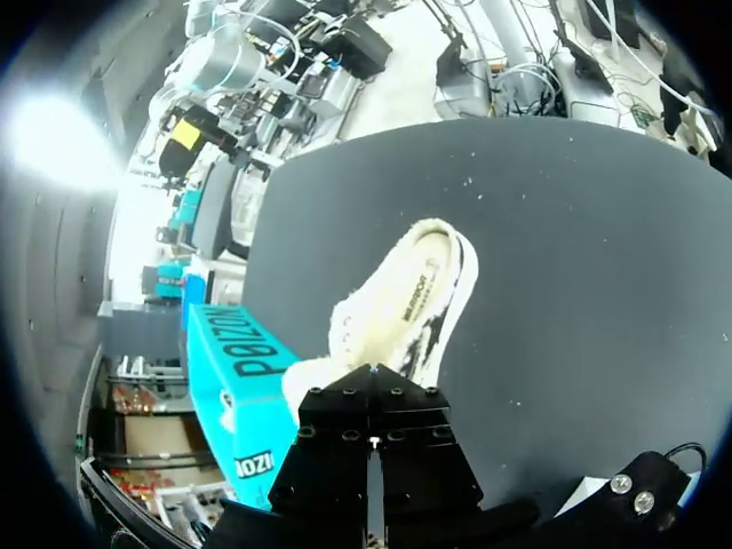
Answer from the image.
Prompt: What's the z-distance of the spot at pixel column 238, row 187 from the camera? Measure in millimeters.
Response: About 1028 mm

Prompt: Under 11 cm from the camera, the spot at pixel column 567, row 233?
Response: No

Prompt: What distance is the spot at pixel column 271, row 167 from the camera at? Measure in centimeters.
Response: About 116.8 cm

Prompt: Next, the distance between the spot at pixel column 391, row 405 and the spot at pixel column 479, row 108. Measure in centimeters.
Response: About 107.2 cm

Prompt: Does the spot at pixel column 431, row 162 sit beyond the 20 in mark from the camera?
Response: No

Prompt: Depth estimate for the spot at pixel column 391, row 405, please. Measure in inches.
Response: About 3.0 in

